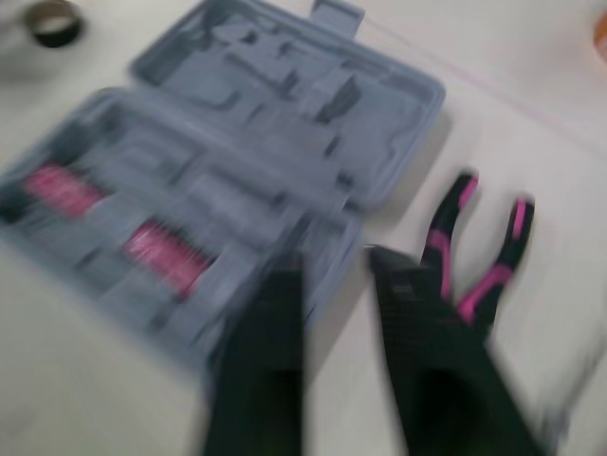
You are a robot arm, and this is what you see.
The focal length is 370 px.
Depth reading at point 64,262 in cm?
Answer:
About 20.0 centimeters
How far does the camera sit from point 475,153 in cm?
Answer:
About 26.6 centimeters
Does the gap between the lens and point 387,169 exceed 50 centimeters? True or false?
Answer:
False
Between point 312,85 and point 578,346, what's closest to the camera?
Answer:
Point 578,346
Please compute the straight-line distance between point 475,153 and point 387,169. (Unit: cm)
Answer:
About 7.2 centimeters
